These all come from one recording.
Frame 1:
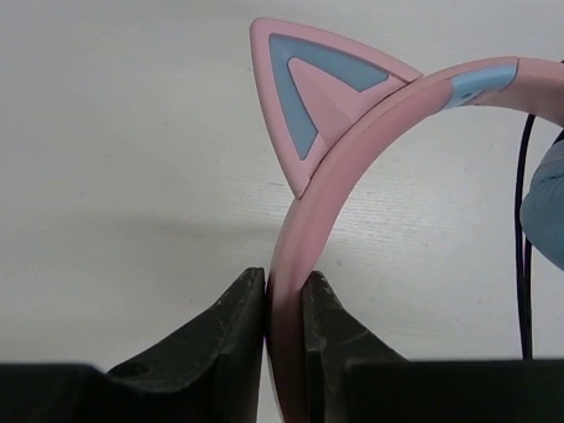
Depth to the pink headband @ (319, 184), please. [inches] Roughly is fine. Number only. 5
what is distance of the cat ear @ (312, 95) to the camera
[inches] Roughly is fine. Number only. 5
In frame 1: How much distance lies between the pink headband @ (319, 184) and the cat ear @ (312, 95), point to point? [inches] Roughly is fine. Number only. 1
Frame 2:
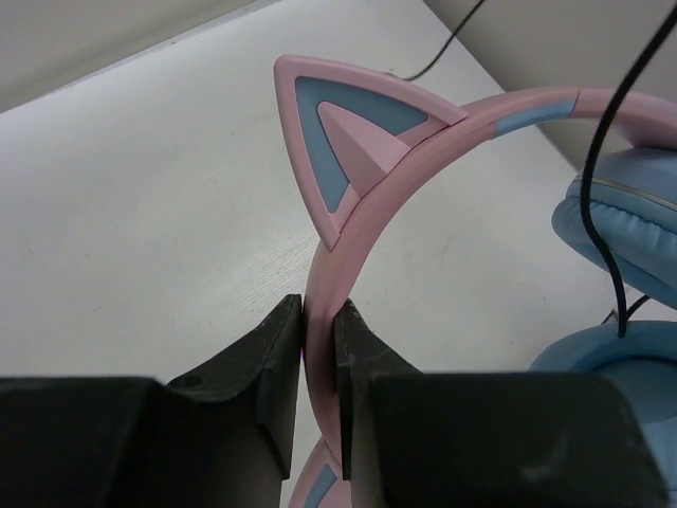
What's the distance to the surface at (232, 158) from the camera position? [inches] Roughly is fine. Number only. 21
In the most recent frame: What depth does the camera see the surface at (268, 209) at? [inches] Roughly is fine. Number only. 21
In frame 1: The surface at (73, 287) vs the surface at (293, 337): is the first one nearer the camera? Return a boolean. false
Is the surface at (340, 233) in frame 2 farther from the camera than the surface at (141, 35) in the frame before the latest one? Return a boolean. false
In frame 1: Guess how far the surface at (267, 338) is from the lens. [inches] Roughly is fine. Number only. 5
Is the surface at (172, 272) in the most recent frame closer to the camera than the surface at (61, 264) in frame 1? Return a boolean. false
